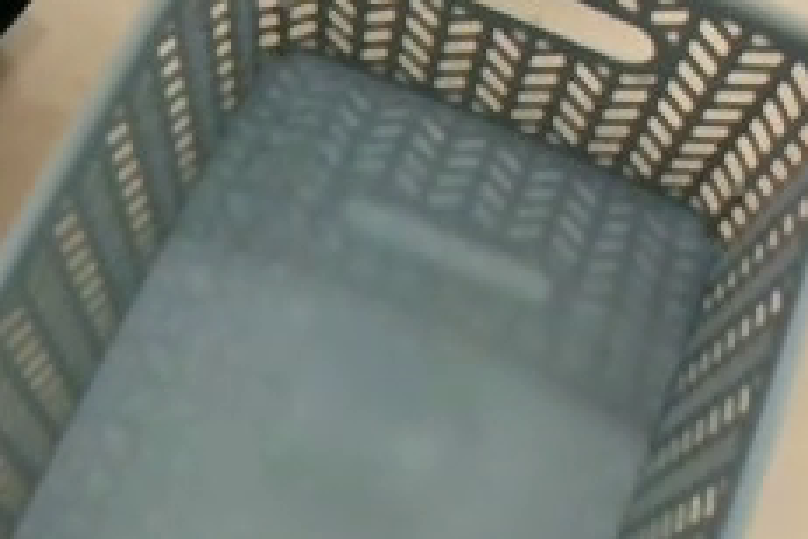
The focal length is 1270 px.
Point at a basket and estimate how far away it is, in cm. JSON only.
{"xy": [365, 362], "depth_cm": 47.1}
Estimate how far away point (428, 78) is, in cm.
50.0
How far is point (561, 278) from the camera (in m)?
0.49
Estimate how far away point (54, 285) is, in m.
0.39
